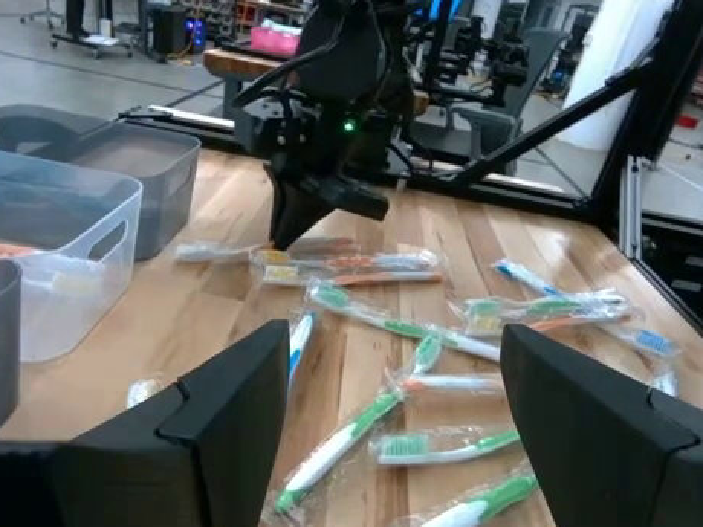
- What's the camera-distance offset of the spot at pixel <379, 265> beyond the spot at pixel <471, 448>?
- 0.198 meters
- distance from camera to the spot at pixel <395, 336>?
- 0.399 meters
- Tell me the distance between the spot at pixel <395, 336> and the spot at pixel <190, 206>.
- 0.290 meters
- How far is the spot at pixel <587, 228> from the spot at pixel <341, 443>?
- 0.589 meters
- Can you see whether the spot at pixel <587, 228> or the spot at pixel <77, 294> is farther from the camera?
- the spot at pixel <587, 228>
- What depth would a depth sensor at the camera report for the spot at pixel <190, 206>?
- 0.551 meters
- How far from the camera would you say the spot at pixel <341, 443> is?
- 0.284 meters
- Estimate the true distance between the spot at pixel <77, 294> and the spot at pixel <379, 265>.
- 0.278 meters
